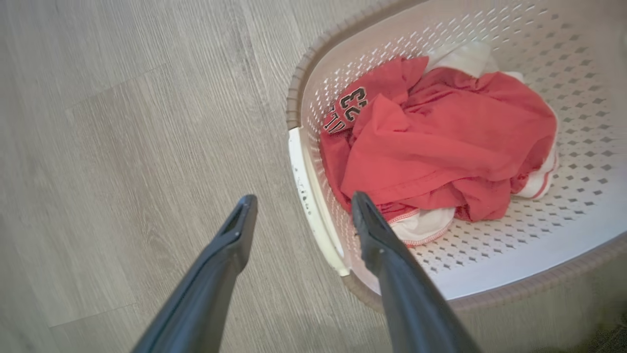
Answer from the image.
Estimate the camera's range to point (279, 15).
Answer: Roughly 32.9 centimetres.
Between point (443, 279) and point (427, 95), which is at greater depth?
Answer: Point (427, 95) is farther.
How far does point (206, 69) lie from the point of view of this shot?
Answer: Depth: 33.8 centimetres.
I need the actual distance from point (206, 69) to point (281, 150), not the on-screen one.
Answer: It's about 15.7 centimetres.
